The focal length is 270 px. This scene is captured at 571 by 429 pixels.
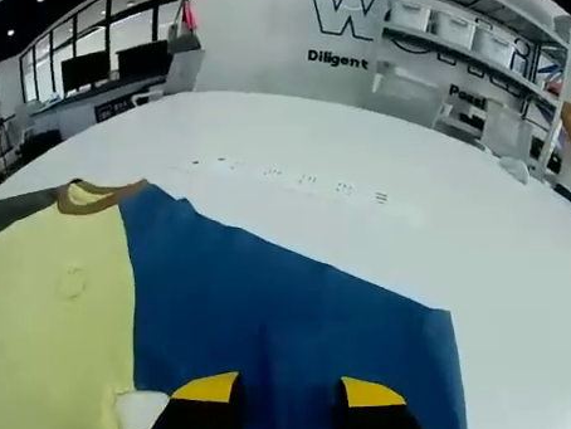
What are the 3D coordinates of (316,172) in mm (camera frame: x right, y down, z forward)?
(37, -51, 320)

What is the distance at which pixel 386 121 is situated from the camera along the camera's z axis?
0.661 m

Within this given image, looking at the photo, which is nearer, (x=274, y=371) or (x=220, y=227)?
(x=274, y=371)

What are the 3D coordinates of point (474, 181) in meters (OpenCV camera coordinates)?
(0.348, -0.076, 0.400)

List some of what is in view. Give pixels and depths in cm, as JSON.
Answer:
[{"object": "blue sleeve", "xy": [293, 320], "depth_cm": 14.5}]

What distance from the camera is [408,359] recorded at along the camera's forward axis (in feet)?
0.400

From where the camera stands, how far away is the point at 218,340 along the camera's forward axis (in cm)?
13.0

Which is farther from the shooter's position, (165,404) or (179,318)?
(179,318)

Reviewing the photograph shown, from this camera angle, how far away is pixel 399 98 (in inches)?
57.68

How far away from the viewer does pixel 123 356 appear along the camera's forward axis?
0.360 feet

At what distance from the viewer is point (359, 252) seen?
206mm

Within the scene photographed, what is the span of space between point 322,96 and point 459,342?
2.428 meters

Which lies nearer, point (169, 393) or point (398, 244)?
point (169, 393)

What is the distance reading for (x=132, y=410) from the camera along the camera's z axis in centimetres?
9.0

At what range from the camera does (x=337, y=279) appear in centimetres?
17.5

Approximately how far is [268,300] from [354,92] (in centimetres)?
240.4

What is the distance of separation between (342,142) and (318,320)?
352mm

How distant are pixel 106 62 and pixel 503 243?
127.90 inches
